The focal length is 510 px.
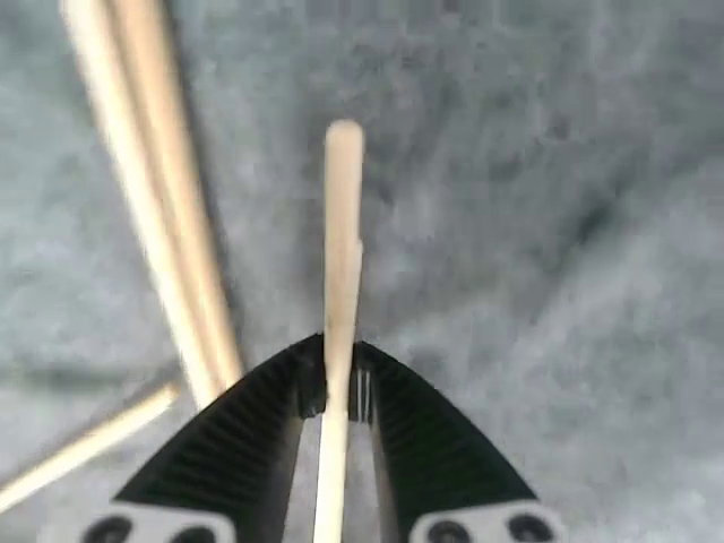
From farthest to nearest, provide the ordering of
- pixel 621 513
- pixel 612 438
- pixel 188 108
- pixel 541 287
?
pixel 621 513
pixel 612 438
pixel 541 287
pixel 188 108

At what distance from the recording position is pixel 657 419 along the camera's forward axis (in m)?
0.143

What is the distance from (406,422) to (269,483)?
0.093 feet

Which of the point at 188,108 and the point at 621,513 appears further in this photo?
the point at 621,513

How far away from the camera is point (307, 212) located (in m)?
0.101

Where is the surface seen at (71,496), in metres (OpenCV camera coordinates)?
(-0.100, 0.074, 0.169)

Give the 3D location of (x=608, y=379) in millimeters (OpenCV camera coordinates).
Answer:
(61, 28, 133)

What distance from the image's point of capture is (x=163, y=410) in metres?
0.139

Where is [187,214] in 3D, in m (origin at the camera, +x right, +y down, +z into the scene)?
(-0.036, -0.011, 0.100)

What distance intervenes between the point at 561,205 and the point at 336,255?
46 mm

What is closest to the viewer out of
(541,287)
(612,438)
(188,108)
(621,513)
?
(188,108)

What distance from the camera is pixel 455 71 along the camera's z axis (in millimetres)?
85

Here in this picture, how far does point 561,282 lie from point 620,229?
0.054ft

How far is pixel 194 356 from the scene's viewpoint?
126mm

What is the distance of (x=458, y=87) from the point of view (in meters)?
0.087

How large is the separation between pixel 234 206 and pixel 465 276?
2.00 inches

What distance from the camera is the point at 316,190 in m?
0.098

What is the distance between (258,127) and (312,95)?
0.45 inches

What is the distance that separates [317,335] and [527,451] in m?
0.078

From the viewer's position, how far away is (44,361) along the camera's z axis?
0.128 m

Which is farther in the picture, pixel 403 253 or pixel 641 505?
pixel 641 505

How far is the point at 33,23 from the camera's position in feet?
0.262

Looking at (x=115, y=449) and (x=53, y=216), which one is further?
(x=115, y=449)
